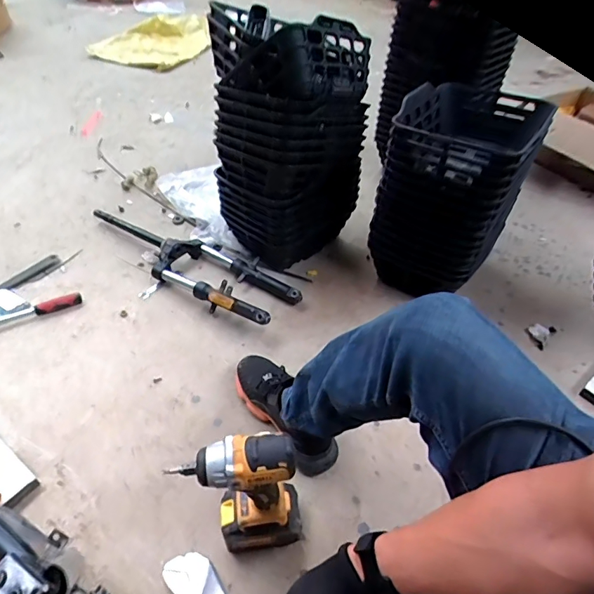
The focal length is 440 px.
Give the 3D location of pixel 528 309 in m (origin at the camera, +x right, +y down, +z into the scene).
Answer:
(0.595, 0.032, 1.125)

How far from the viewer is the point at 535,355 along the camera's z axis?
3.283 feet

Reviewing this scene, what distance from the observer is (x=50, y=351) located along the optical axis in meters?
0.981

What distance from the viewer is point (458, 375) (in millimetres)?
423

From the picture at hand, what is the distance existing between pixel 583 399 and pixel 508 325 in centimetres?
23.8

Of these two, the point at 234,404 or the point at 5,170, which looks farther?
the point at 5,170

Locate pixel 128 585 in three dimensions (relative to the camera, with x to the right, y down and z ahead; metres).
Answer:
(-0.251, 0.431, 0.652)

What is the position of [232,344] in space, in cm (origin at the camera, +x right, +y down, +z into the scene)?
(-14.7, 10.9, 100.4)

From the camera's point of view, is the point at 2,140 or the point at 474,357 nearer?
the point at 474,357

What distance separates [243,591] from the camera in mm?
660

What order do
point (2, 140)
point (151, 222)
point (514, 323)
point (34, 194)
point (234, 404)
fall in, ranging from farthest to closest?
point (2, 140) > point (34, 194) > point (151, 222) > point (514, 323) > point (234, 404)

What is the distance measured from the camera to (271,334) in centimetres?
103.1

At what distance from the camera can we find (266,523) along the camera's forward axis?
649mm

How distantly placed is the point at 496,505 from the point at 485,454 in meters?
0.057

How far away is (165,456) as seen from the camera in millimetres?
809

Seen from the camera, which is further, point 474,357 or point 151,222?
point 151,222

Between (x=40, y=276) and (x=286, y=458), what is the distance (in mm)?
945

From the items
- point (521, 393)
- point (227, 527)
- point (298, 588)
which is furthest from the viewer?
point (227, 527)

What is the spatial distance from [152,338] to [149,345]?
0.064 feet

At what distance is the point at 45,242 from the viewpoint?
4.131ft

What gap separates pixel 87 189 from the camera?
1.471 meters

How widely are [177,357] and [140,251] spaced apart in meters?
0.389

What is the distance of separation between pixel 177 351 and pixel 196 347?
0.140 ft
